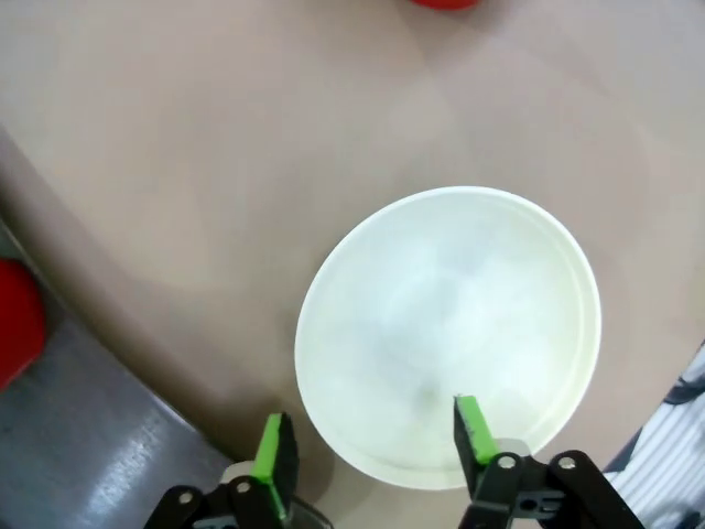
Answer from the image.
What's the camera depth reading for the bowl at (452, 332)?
5.6 inches
